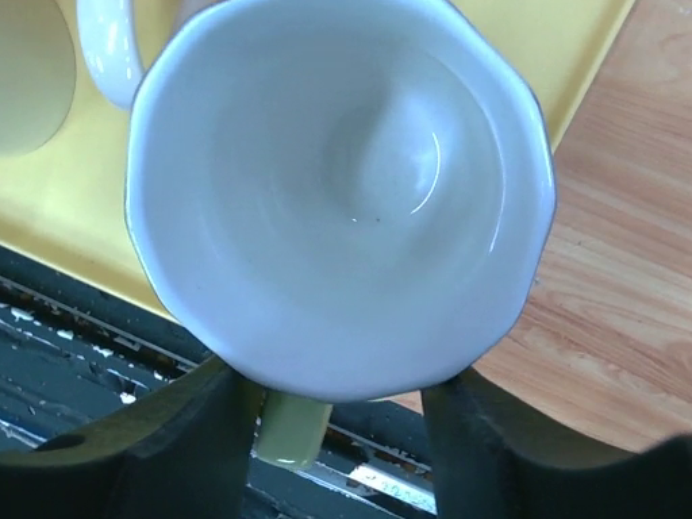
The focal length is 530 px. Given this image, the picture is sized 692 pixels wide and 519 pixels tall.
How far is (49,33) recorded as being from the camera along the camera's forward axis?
0.202 metres

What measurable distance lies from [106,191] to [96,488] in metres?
0.196

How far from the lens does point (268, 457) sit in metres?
0.137

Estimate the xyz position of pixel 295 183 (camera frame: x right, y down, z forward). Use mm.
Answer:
(-12, -18, 128)

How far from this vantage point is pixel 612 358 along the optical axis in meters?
0.216

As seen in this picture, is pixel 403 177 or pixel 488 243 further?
pixel 403 177

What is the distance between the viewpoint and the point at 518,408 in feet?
0.298

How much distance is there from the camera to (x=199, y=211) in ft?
0.379

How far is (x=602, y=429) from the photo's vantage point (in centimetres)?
22.5

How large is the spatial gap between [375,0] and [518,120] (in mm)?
33

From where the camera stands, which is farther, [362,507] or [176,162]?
[362,507]

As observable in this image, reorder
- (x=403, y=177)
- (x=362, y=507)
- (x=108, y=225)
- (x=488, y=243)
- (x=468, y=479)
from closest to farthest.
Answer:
(x=468, y=479), (x=488, y=243), (x=403, y=177), (x=108, y=225), (x=362, y=507)

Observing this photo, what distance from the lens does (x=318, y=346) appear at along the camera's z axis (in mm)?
114

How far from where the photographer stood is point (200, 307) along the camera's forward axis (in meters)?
0.113

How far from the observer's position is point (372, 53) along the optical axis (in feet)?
0.351

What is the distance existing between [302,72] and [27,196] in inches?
7.03

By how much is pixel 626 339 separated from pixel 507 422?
158 mm

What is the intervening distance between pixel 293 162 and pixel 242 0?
40mm

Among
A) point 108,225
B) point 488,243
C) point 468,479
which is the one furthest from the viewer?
point 108,225

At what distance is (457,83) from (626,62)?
123mm

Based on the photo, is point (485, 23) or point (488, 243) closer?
point (488, 243)

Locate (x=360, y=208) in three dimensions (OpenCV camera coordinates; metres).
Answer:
(0.004, -0.012, 0.129)

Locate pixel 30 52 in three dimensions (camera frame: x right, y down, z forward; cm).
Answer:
(-11.2, -7.4, 19.2)
